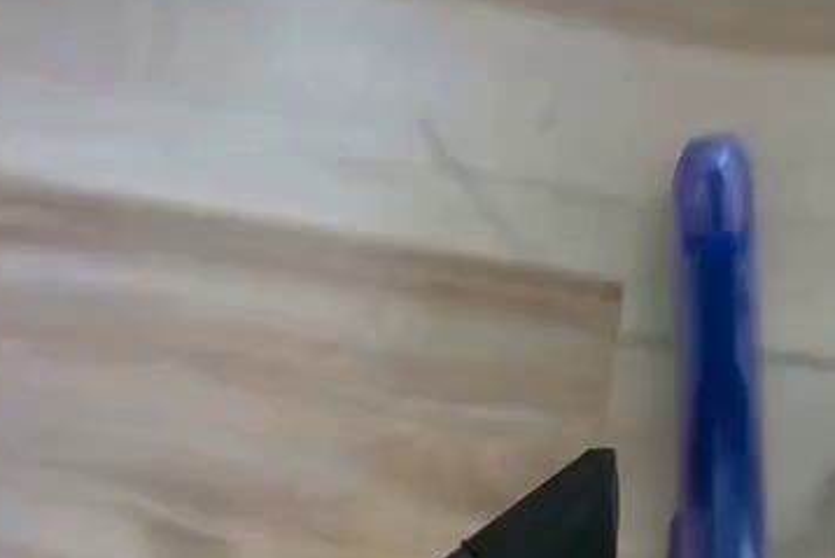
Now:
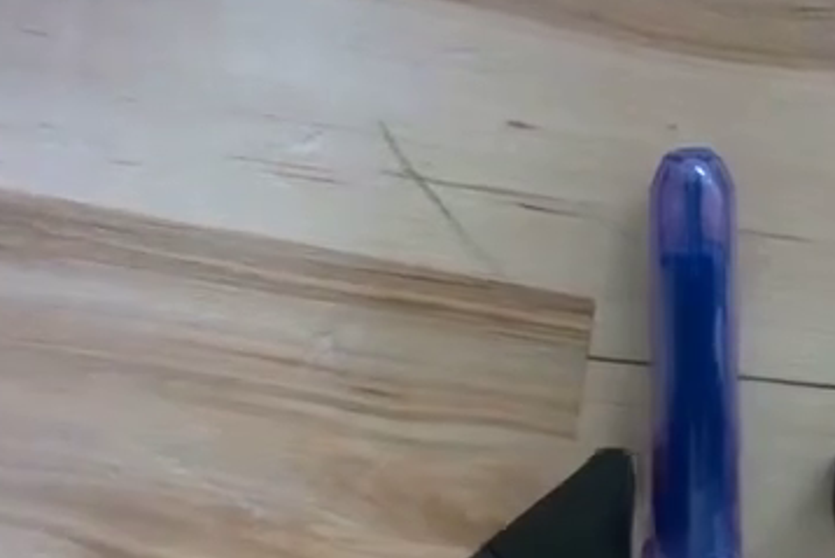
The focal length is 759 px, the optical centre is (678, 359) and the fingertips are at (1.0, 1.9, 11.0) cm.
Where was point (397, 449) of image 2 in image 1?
[435, 429]
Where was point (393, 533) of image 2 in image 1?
[434, 509]
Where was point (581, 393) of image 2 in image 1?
[610, 374]
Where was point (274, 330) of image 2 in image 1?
[320, 316]
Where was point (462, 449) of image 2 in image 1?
[497, 429]
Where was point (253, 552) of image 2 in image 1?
[302, 526]
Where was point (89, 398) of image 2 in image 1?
[150, 381]
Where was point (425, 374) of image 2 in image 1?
[461, 357]
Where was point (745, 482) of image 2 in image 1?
[769, 460]
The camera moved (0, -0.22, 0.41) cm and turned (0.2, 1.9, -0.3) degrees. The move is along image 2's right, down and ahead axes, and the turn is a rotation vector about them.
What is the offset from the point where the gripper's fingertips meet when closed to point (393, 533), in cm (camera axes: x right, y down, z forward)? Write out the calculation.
Match in image 1: (434, 509)
Lens distortion: small
With the camera's turn undone = (434, 509) rotated by (-0.2, -1.9, 0.3) degrees = (405, 512)
Parallax in y = 512 - 533 = -21 px
Pixels from centre = 512 - 359 = 153 px
Depth = (focal length · move down - pixels from centre · move ahead) / parallax = (759 · (-0.22) - 153 · 0.41) / (-21) = (-166.98 - 62.73) / (-21) = -229.71 / (-21) = 10.9 cm
Right of the camera = (x - centre x) · depth / focal length = (393 - 678) · 10.9 / 759 = -4.1 cm
Down from the camera = (y - centre y) · depth / focal length = (533 - 359) · 10.9 / 759 = 2.5 cm
From the fingertips = (right, down, depth) - fingertips = (-4.1, 2.5, 10.9) - (1.0, 1.9, 11.0) = (-5.1, 0.6, -0.1) cm
Between the fingers? no
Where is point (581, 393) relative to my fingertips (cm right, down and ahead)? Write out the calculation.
Match in image 1: (610, 374)
Lens distortion: small
With the camera's turn undone = (610, 374) rotated by (-0.2, -1.9, 0.3) degrees = (584, 376)
Parallax in y = 376 - 393 = -17 px
Pixels from centre = 376 - 359 = 17 px
Depth = (focal length · move down - pixels from centre · move ahead) / parallax = (759 · (-0.22) - 17 · 0.41) / (-17) = (-166.98 - 6.97) / (-17) = -173.95 / (-17) = 10.2 cm
Right of the camera = (x - centre x) · depth / focal length = (581 - 678) · 10.2 / 759 = -1.3 cm
Down from the camera = (y - centre y) · depth / focal length = (393 - 359) · 10.2 / 759 = 0.5 cm
From the fingertips = (right, down, depth) - fingertips = (-1.3, 0.5, 10.2) - (1.0, 1.9, 11.0) = (-2.3, -1.4, -0.8) cm
Between the fingers? maybe
